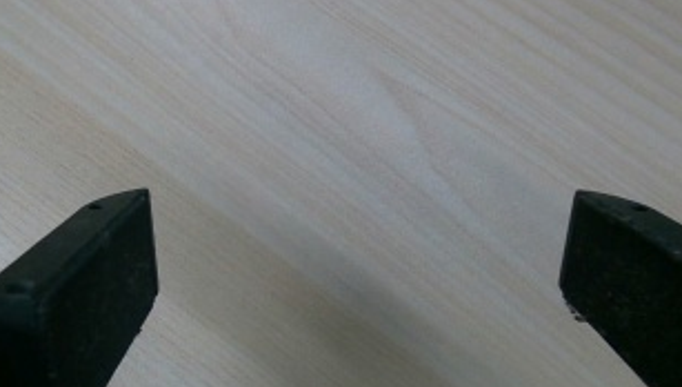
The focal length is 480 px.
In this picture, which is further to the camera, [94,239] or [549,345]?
[549,345]

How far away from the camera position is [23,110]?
14.9cm

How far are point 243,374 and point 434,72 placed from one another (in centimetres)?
11.6

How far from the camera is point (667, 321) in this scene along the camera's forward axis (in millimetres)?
74

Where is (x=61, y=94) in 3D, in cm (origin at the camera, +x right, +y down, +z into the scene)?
(-9.1, -3.2, 15.2)

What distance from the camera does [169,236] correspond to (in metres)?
0.147

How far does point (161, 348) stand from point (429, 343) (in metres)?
0.081

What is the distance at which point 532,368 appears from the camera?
0.499ft

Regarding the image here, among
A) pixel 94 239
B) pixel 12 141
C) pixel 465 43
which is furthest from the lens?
pixel 465 43

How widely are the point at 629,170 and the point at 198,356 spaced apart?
0.504 feet

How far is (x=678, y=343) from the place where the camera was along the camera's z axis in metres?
0.073

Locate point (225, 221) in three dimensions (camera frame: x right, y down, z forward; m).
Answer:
(-0.036, 0.009, 0.150)

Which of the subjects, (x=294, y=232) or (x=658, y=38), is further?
(x=658, y=38)

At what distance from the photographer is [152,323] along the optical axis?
142 millimetres

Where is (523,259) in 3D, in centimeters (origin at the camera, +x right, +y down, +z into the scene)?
(5.8, 2.1, 15.9)

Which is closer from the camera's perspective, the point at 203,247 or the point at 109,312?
the point at 109,312

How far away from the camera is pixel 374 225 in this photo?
15.5 centimetres

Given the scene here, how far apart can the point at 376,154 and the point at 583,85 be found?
79mm

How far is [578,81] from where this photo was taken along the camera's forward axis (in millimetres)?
173

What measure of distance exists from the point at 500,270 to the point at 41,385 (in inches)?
5.18

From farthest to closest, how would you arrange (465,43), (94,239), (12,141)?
(465,43) > (12,141) > (94,239)

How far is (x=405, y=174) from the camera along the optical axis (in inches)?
6.28

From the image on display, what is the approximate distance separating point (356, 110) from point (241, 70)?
4.1 centimetres
